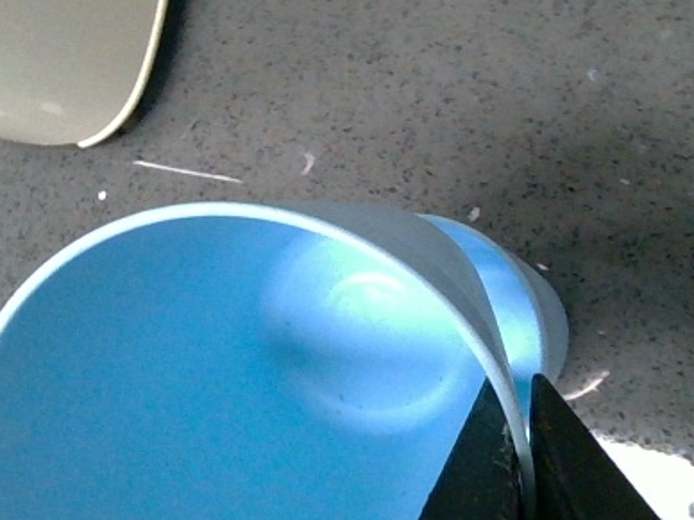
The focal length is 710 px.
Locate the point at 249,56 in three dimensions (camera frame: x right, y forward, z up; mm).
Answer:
(-44, 334, 94)

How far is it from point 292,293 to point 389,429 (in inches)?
1.61

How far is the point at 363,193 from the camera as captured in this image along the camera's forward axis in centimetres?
30.0

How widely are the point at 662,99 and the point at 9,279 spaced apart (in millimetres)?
334

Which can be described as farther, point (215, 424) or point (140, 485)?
point (215, 424)

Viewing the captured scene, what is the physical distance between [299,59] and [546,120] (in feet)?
0.386

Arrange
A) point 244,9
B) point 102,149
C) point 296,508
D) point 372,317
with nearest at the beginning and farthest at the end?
point 296,508
point 372,317
point 244,9
point 102,149

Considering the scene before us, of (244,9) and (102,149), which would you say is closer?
(244,9)

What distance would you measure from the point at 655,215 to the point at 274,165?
0.165 metres

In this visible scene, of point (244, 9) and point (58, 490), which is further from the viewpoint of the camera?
point (244, 9)

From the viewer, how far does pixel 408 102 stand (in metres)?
0.293

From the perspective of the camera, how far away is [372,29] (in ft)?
0.994

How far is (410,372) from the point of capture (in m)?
0.176

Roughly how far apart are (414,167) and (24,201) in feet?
0.731

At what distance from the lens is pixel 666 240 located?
240 millimetres

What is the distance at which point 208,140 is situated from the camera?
34.2cm

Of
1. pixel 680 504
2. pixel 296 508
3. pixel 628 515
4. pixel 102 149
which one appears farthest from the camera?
pixel 102 149

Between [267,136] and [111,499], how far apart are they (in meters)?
0.225

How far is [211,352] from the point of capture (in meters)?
0.156

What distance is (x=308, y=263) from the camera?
17.0cm

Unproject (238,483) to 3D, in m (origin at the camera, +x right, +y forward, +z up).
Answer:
(-0.021, 0.148, -0.045)

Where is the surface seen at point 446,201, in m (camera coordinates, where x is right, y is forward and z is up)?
(0.040, 0.282, 0.024)

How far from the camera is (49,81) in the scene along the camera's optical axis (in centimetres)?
31.0
